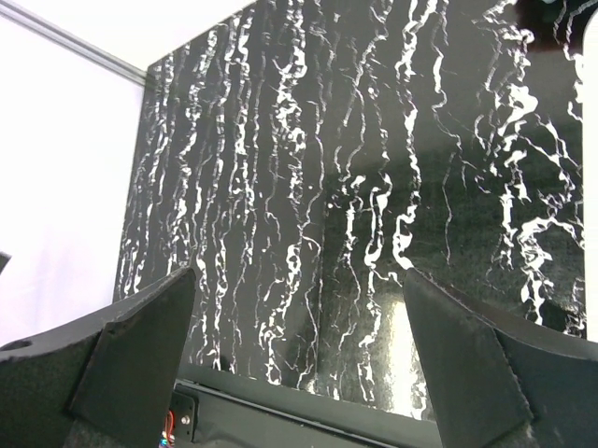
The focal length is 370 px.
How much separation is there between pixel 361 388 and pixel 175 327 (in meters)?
0.38

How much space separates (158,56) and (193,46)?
0.477 ft

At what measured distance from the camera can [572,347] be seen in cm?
7.0

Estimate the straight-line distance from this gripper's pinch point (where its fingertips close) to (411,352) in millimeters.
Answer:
322

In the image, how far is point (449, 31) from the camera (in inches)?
18.08

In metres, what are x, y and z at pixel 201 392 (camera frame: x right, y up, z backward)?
(-0.171, -0.278, -0.613)

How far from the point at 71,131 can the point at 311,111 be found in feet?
2.02

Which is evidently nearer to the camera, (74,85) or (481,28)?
(481,28)

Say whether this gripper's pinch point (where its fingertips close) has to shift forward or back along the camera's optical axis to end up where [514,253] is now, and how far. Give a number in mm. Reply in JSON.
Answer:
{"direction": "forward", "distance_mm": 223}

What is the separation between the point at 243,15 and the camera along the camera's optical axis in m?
0.74

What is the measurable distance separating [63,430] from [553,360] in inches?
3.55

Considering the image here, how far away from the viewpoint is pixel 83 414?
7.4 centimetres

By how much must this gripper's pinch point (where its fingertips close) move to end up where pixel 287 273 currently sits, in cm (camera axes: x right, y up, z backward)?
(-2.1, -4.9, -40.0)

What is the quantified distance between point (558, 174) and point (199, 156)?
60.8 centimetres

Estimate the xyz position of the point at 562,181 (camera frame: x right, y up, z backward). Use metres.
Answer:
(0.257, 0.046, -0.358)

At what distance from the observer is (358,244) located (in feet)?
1.59

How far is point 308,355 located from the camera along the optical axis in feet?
1.64

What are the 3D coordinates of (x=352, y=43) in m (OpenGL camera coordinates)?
(0.076, 0.281, -0.553)

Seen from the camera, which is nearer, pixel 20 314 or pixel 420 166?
pixel 420 166

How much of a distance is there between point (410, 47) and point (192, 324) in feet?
1.86

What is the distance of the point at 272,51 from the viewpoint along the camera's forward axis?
2.180 ft

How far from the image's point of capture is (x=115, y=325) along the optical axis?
88 millimetres

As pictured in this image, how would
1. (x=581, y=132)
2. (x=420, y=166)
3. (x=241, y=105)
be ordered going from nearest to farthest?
(x=581, y=132) → (x=420, y=166) → (x=241, y=105)

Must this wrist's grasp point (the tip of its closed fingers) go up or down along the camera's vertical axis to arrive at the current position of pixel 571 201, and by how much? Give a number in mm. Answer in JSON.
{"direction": "up", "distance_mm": 45}

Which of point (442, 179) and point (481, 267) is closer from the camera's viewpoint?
point (481, 267)

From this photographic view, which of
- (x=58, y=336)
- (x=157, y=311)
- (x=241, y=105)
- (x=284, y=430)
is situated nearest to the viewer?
(x=58, y=336)

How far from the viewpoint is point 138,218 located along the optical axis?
846 mm
